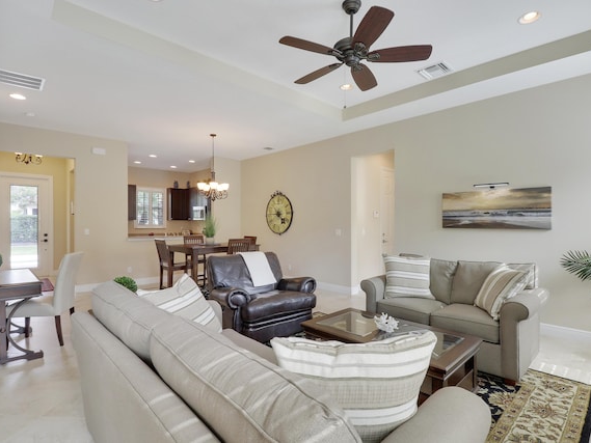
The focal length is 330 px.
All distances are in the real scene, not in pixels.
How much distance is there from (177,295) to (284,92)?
10.1 feet

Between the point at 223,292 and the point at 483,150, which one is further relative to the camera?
the point at 483,150

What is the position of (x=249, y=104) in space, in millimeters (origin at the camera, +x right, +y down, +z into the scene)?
(-589, -1520, 4258)

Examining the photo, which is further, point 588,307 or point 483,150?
point 483,150

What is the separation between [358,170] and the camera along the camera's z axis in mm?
5765

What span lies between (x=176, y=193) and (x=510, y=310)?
28.8 ft

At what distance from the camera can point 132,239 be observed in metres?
6.52

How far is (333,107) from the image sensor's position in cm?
494

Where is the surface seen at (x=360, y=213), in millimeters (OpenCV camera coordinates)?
(1188, -151, 5888)

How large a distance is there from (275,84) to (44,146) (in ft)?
13.7

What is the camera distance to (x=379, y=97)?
4505mm

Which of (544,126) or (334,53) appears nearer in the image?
(334,53)

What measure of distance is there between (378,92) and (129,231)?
758 cm

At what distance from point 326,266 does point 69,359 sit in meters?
4.08

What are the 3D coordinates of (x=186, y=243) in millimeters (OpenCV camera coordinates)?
(-2042, 409, 6210)

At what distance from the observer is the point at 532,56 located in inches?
127

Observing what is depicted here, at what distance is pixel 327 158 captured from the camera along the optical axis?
20.0 feet

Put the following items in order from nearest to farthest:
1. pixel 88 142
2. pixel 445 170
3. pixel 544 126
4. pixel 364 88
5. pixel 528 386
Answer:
1. pixel 528 386
2. pixel 364 88
3. pixel 544 126
4. pixel 445 170
5. pixel 88 142

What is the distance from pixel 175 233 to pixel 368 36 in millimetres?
8496

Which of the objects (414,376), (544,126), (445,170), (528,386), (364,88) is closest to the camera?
(414,376)

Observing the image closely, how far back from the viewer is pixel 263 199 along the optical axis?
7459mm

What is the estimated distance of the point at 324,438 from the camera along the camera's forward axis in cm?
61

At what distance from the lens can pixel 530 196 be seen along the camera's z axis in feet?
12.2
